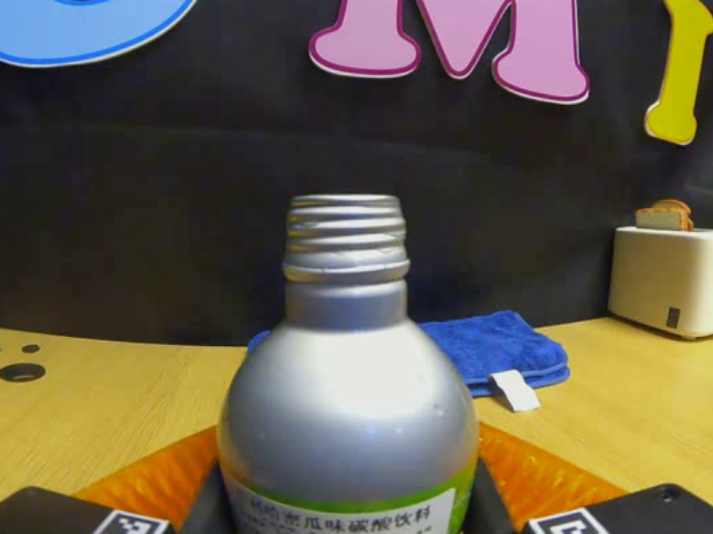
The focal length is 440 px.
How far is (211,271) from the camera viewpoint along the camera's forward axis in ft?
1.368

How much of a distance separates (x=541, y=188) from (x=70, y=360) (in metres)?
0.560

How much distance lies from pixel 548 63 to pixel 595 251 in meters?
0.286

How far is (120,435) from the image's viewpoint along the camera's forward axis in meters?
0.242

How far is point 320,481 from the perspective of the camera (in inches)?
3.08

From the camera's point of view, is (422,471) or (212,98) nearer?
(422,471)

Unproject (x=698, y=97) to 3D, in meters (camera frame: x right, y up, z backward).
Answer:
(0.508, 0.263, -0.432)

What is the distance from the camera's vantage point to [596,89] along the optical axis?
1.444 feet

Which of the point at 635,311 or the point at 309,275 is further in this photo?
the point at 635,311

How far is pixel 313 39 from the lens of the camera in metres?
0.349

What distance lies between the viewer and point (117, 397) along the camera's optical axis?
293mm

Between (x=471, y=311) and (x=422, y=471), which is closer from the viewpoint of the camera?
(x=422, y=471)

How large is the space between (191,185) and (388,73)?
230 millimetres

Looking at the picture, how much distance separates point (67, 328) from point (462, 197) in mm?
480

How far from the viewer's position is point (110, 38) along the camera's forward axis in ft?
0.989

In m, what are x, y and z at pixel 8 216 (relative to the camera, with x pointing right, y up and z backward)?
(-0.376, 0.049, -0.350)

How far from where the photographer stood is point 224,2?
1.061ft
